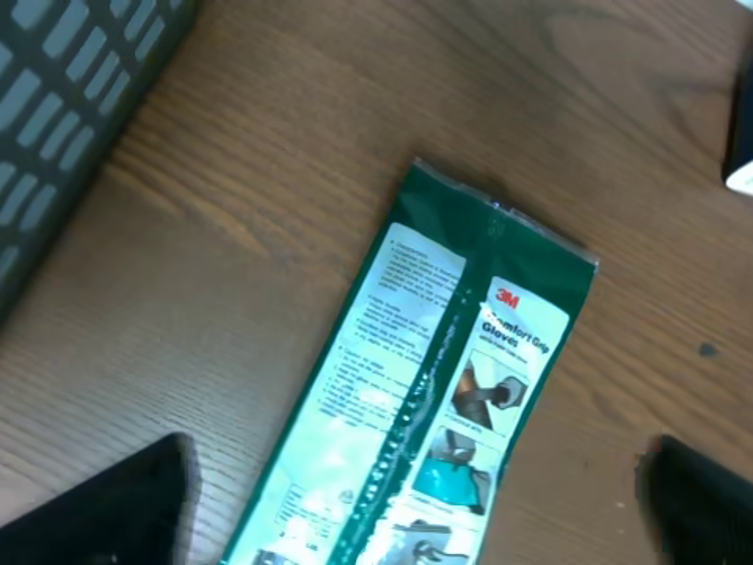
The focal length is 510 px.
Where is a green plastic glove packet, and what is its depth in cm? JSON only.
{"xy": [381, 477], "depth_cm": 28.3}
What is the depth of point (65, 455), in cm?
29.8
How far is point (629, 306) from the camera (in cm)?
37.1
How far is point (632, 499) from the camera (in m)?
0.36
